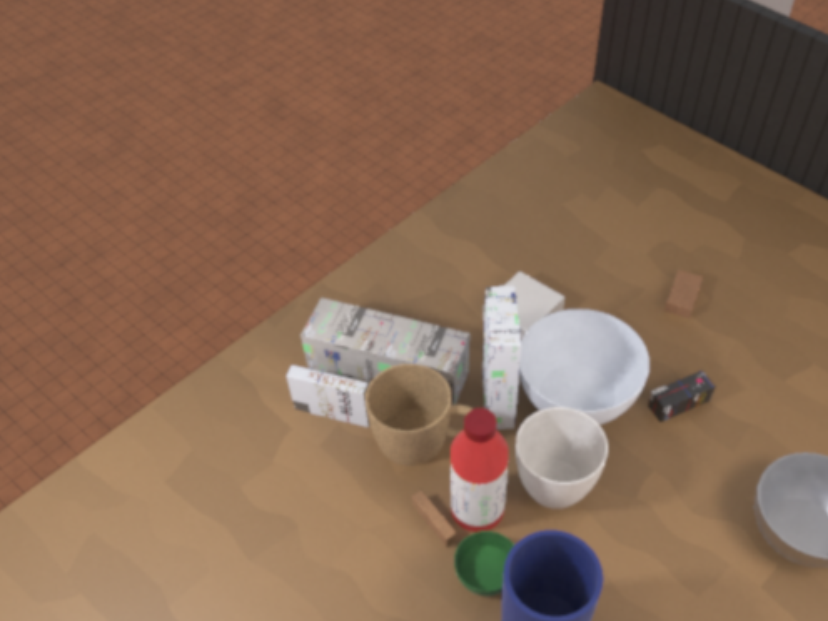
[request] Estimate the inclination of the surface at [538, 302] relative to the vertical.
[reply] 90 deg
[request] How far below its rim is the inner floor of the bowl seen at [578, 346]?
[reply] 0.07 m
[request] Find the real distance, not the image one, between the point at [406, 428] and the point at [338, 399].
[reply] 0.08 m
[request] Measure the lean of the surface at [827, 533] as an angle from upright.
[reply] 88 deg
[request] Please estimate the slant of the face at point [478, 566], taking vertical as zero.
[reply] 90 deg
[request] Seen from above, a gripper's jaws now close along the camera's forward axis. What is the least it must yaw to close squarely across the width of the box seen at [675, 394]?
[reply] 24 deg
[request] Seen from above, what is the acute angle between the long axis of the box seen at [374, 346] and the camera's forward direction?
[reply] 68 deg
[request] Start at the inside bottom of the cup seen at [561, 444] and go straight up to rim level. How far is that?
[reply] 0.07 m
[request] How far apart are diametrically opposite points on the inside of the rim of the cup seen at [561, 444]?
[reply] 0.09 m
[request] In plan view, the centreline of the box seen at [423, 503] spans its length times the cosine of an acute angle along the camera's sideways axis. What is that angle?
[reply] 56 deg
